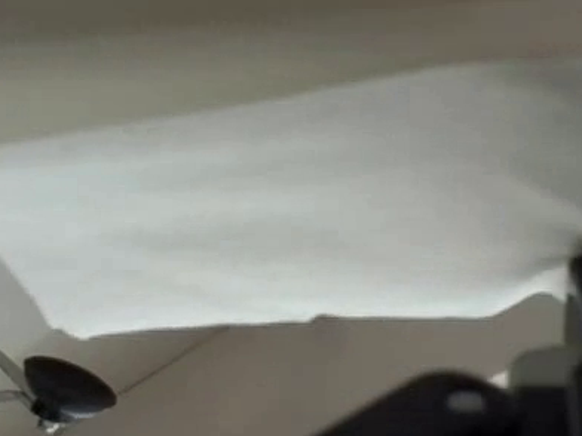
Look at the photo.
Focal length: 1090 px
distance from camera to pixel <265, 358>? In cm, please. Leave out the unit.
56.7
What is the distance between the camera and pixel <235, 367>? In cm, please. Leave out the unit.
58.9
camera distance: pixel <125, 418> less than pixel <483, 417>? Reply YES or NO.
NO
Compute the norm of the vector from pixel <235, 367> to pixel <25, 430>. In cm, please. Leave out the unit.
22.9
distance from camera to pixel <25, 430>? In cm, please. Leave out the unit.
75.4
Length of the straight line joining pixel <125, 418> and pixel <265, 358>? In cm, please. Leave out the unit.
14.7
